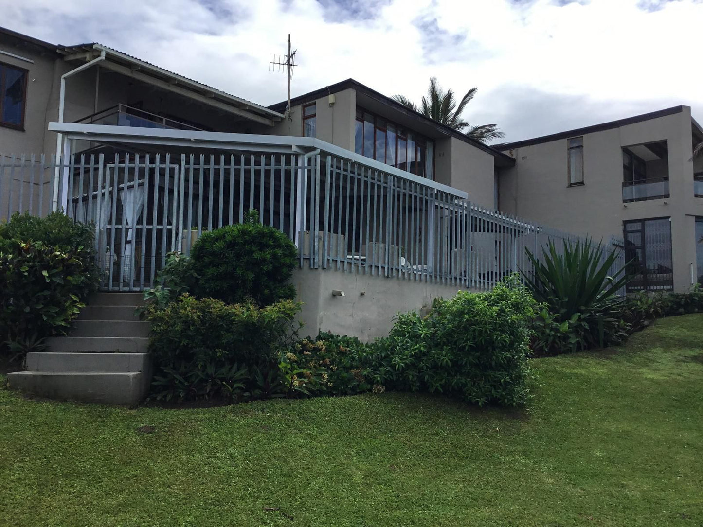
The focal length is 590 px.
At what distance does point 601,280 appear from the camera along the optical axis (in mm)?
9828

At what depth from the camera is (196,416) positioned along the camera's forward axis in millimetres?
5668

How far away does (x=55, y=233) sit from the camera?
23.7ft

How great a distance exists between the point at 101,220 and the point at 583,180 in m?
17.8

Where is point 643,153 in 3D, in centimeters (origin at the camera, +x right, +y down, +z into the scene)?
(1083, -409, 2195)

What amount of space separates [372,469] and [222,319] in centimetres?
240

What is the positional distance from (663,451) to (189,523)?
4.44 m

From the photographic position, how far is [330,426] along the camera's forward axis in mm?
5707

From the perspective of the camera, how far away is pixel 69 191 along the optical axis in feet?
27.2

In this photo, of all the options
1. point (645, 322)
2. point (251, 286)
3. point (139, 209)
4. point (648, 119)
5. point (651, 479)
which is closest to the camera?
point (651, 479)

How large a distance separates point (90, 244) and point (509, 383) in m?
5.54

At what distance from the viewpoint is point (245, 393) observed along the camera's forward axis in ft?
20.6

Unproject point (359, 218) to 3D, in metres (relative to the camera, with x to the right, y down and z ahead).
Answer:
(0.12, -0.70, 9.12)

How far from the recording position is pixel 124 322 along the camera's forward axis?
23.6ft

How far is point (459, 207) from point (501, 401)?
4661mm

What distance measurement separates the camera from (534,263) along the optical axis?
10.4 metres

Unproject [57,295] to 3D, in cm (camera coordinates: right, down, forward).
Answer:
(-339, 37, 682)

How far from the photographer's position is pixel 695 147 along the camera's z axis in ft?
69.1

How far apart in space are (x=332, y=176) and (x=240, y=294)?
2.49m

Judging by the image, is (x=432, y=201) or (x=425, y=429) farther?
(x=432, y=201)

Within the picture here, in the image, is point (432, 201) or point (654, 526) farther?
point (432, 201)

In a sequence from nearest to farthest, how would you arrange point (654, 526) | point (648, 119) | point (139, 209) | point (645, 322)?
1. point (654, 526)
2. point (139, 209)
3. point (645, 322)
4. point (648, 119)

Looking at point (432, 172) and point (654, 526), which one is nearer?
point (654, 526)
